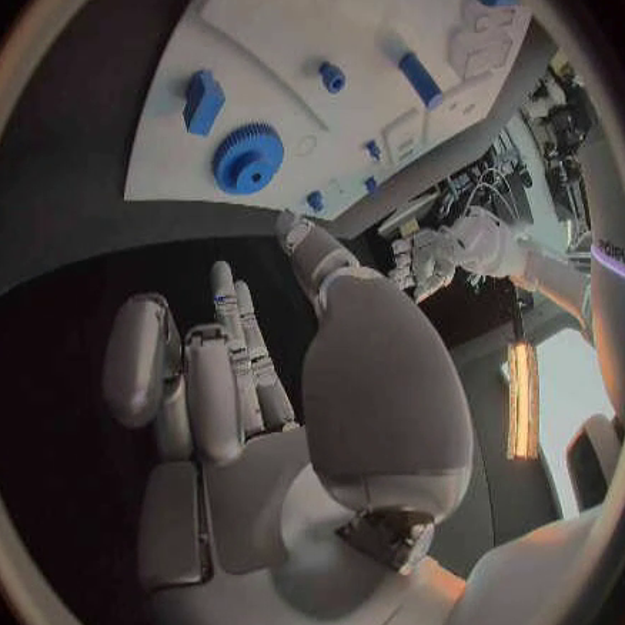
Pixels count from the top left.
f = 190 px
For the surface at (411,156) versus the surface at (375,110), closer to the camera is the surface at (375,110).
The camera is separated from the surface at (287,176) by 8 in.
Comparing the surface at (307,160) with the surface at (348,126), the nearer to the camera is the surface at (348,126).
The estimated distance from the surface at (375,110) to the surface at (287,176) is 4 in.
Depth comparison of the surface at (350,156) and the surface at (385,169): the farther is the surface at (385,169).
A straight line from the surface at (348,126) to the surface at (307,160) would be 2 in long.
